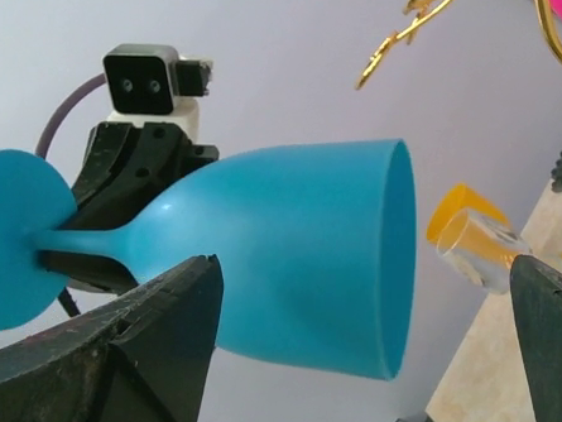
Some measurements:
Camera-wise, the surface at column 308, row 277 or the surface at column 322, row 38, which is closer?
The surface at column 308, row 277, by the look of it.
When you look at this picture and think about how far things are from the camera, which would you say is nearer, the surface at column 547, row 393 or the surface at column 207, row 394?
The closer one is the surface at column 547, row 393.
If I'm looking through this camera, how far away is the surface at column 499, row 421?
The camera is 59.5 cm from the surface at column 499, row 421.
How far do you reckon the surface at column 308, row 277 is from the surface at column 499, row 421?
approx 53.9 cm
What distance separates the surface at column 403, row 67 from the surface at column 207, row 394?
That's roughly 58.7 cm.
